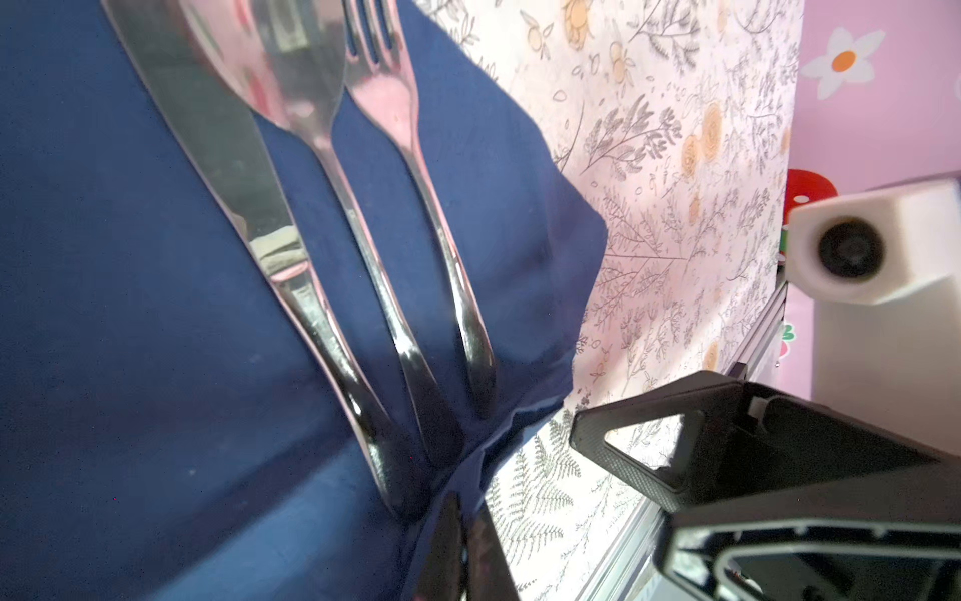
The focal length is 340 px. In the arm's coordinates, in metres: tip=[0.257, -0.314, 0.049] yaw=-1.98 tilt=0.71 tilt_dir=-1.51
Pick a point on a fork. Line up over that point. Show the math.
Fork: at (396, 129)
Spot straight below the gripper: (403, 452)
Gap right in the picture ≈ -0.001 m
Gap up in the picture ≈ 0.101 m
Picture right, in the arm's axes = (cos(yaw), sin(yaw)) = (cos(-1.98), sin(-1.98)) = (-0.398, -0.917)
Picture up, in the arm's axes = (-sin(yaw), cos(yaw)) = (0.917, -0.398)
Move = gap right * picture right + gap up * picture up = -0.001 * (-0.398, -0.917) + 0.101 * (0.917, -0.398) = (0.093, -0.039) m
New position = tip + move = (0.257, -0.314) + (0.093, -0.039) = (0.350, -0.353) m
Distance to move = sqrt(0.093^2 + (-0.039)^2) = 0.101 m
Lined up before moving (within 0.02 m)? 0.101 >= 0.02, so no
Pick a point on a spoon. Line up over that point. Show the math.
Spoon: at (292, 68)
Spot straight below the gripper: (403, 452)
Gap right in the picture ≈ -0.029 m
Gap up in the picture ≈ 0.108 m
Picture right, in the arm's axes = (cos(yaw), sin(yaw)) = (cos(-1.98), sin(-1.98)) = (-0.398, -0.917)
Picture up, in the arm's axes = (-sin(yaw), cos(yaw)) = (0.917, -0.398)
Move = gap right * picture right + gap up * picture up = -0.029 * (-0.398, -0.917) + 0.108 * (0.917, -0.398) = (0.111, -0.016) m
New position = tip + move = (0.257, -0.314) + (0.111, -0.016) = (0.368, -0.330) m
Distance to move = sqrt(0.111^2 + (-0.016)^2) = 0.112 m
Lined up before moving (within 0.02 m)? 0.112 >= 0.02, so no
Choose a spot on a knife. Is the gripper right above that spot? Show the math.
Knife: at (245, 208)
Spot straight below the gripper: (403, 452)
Gap right in the picture ≈ -0.041 m
Gap up in the picture ≈ 0.077 m
Picture right, in the arm's axes = (cos(yaw), sin(yaw)) = (cos(-1.98), sin(-1.98)) = (-0.398, -0.917)
Picture up, in the arm's axes = (-sin(yaw), cos(yaw)) = (0.917, -0.398)
Move = gap right * picture right + gap up * picture up = -0.041 * (-0.398, -0.917) + 0.077 * (0.917, -0.398) = (0.087, 0.007) m
New position = tip + move = (0.257, -0.314) + (0.087, 0.007) = (0.344, -0.307) m
Distance to move = sqrt(0.087^2 + 0.007^2) = 0.087 m
Lined up (within 0.02 m)? 0.087 >= 0.02, so no
